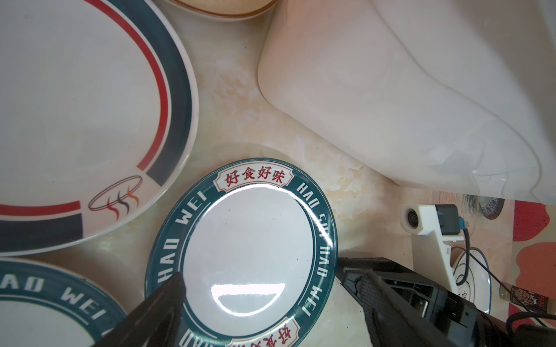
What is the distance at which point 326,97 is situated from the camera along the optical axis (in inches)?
6.02

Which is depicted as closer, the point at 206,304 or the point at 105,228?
the point at 105,228

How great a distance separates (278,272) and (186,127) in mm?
157

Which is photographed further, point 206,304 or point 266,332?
point 266,332

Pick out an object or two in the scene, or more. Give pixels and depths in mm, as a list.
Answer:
- lettered plate [240,252]: 184 mm

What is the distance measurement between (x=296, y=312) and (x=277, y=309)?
0.023 metres

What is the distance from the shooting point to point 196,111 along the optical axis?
0.497ft

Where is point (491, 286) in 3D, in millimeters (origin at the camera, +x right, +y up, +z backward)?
(494, -247, -441)

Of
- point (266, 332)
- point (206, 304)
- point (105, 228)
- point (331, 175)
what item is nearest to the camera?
point (105, 228)

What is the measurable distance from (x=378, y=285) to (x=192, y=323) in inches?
6.28

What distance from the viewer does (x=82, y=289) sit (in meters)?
0.124

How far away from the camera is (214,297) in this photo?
0.173 m

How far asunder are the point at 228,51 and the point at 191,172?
112 millimetres

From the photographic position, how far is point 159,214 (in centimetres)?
15.6

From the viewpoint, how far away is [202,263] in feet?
0.554

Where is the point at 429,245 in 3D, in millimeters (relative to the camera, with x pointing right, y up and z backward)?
(173, -78, -216)

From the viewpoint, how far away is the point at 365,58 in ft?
0.372

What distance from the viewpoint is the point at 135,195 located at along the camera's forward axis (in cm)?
13.8
